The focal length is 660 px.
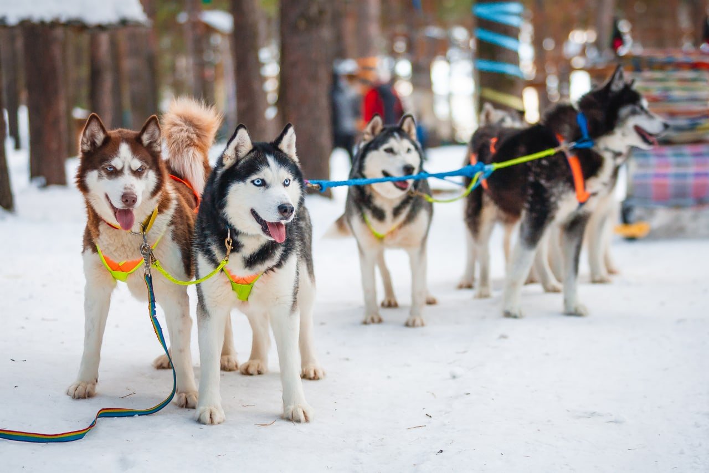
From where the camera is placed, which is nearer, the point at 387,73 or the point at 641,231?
the point at 641,231

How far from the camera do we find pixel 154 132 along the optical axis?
299 cm

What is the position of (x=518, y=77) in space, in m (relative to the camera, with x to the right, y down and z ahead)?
(2.22, -2.15, 8.96)

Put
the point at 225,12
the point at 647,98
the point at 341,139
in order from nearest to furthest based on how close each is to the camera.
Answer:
the point at 647,98 < the point at 341,139 < the point at 225,12

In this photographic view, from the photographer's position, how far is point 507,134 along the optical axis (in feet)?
17.2

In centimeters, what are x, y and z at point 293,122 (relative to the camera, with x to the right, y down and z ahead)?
(-82, -155, 895)

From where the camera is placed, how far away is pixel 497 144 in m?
5.24

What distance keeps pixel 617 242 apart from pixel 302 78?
178 inches

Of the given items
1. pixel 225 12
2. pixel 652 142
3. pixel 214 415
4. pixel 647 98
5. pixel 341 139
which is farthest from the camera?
pixel 225 12

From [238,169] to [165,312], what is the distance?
2.51 feet

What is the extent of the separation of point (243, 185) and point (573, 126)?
3093 mm

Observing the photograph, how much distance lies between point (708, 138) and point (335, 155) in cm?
1075

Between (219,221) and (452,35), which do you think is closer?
(219,221)

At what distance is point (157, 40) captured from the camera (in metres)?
19.5

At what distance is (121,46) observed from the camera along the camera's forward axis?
15.7 metres

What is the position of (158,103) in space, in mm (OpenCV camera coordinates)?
(-4904, -3322, 16594)

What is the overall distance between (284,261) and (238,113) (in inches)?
291

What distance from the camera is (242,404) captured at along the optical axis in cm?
313

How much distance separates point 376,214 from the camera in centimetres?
460

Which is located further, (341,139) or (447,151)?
(447,151)

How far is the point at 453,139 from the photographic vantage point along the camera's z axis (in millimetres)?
22766

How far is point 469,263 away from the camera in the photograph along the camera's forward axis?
594 centimetres

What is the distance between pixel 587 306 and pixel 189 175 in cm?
327
